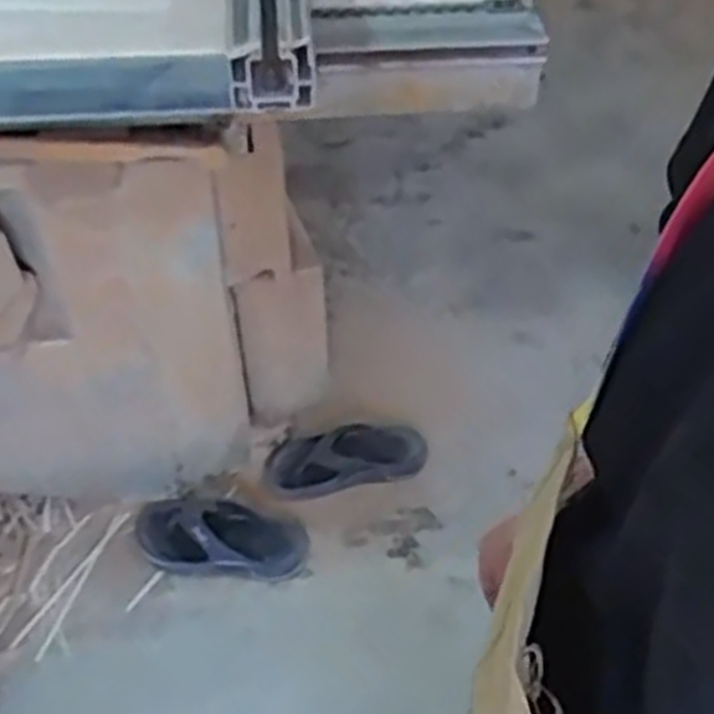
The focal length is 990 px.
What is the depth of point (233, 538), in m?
1.583
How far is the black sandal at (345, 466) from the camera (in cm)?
171.2
